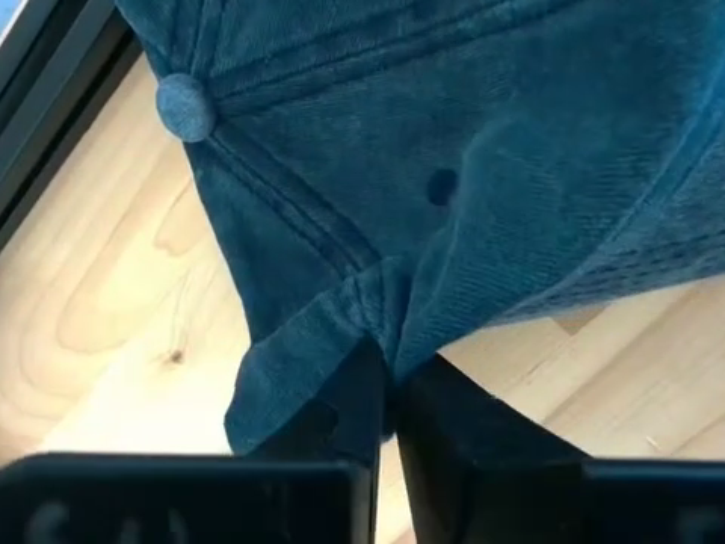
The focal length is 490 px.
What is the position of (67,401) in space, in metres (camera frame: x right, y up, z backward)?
(-0.102, -0.045, -0.164)

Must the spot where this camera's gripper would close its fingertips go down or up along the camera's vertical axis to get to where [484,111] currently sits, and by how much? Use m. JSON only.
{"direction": "up", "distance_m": 0.059}

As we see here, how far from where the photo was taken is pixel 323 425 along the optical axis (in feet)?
0.216

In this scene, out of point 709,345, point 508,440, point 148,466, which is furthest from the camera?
point 709,345

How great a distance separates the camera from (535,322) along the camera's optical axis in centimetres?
14.3

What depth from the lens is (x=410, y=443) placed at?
0.088 meters

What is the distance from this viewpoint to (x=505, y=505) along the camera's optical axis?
4.9 centimetres

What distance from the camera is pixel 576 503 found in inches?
1.43

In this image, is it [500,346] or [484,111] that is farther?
[500,346]

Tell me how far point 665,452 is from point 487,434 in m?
0.115

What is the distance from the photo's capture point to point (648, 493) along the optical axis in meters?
0.035

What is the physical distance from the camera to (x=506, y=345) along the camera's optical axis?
0.145m

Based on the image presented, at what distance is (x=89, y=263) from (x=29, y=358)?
0.044 meters

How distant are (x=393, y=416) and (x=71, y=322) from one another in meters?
0.121

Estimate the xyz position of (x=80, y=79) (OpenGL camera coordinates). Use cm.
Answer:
(-7.7, 5.3, -13.0)

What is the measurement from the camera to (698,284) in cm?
13.7

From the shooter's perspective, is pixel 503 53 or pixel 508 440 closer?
pixel 508 440

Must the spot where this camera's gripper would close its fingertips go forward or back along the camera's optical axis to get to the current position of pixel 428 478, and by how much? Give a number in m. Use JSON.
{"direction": "back", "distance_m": 0.032}

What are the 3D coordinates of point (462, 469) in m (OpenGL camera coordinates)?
(0.012, -0.025, -0.061)

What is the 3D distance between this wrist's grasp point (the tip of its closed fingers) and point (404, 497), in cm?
7.3

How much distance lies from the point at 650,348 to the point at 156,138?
155mm

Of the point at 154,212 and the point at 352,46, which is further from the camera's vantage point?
the point at 154,212

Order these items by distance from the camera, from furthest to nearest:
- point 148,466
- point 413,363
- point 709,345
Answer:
point 709,345 → point 413,363 → point 148,466

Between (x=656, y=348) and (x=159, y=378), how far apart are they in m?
0.152

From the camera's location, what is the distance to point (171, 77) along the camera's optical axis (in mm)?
116

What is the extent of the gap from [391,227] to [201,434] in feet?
0.318

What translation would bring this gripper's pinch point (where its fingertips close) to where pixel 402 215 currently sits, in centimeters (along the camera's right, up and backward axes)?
(0.4, 3.4, -1.4)
